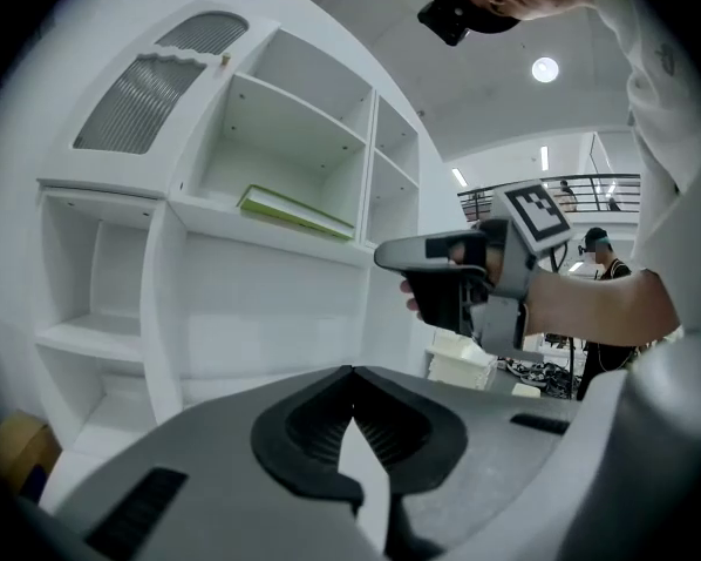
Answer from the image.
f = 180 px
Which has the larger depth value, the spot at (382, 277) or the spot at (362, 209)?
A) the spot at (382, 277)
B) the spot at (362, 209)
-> A
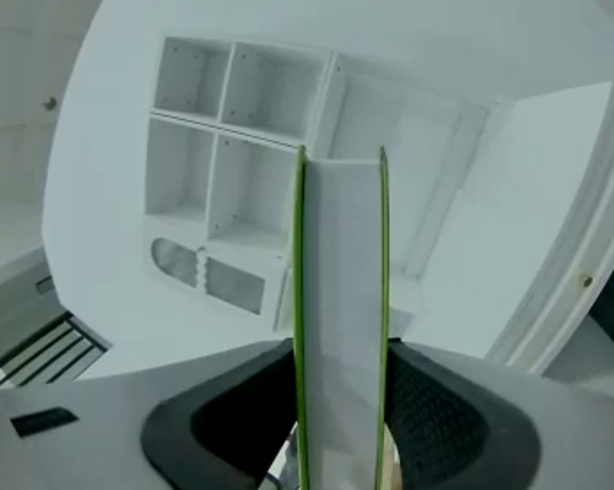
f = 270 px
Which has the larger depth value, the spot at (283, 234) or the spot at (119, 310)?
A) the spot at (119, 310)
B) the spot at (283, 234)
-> A
